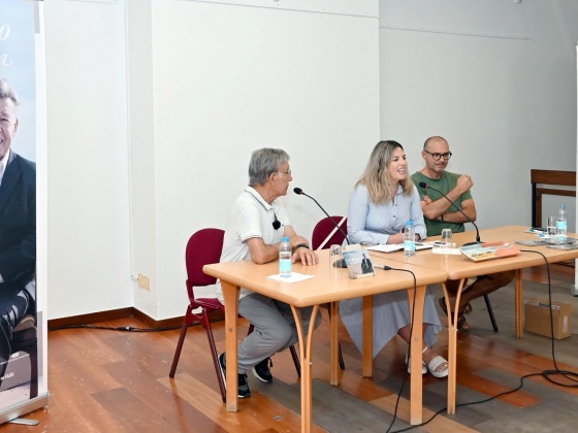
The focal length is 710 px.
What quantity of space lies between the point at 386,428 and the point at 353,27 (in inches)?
133

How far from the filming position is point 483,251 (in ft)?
11.7

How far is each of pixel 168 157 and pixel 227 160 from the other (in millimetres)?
456

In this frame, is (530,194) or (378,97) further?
(530,194)

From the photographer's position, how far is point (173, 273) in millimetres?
4973

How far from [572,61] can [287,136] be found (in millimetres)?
3816

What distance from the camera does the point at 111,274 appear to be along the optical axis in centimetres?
518

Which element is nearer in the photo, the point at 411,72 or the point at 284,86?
the point at 284,86

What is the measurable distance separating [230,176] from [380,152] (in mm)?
1412

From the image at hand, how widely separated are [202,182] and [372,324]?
1.75m

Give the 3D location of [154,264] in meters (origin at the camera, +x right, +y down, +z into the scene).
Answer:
(-0.94, 0.33, 4.91)

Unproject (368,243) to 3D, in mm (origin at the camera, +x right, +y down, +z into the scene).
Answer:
(455, 156, 4034)

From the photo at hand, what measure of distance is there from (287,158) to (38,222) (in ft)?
4.12

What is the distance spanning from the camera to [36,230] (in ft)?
11.0

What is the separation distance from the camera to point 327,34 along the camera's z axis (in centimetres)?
541

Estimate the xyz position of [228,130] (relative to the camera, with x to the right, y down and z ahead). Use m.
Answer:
(-0.43, -0.62, 5.07)

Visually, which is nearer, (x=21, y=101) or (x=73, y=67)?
(x=21, y=101)

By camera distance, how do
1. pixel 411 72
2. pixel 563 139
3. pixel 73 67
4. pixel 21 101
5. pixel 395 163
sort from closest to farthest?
pixel 21 101, pixel 395 163, pixel 73 67, pixel 411 72, pixel 563 139

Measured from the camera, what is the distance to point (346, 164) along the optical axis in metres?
5.60

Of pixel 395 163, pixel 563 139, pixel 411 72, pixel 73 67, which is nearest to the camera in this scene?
pixel 395 163

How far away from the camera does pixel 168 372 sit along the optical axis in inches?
157

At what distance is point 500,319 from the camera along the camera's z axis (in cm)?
501

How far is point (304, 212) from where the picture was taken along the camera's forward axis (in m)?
5.48
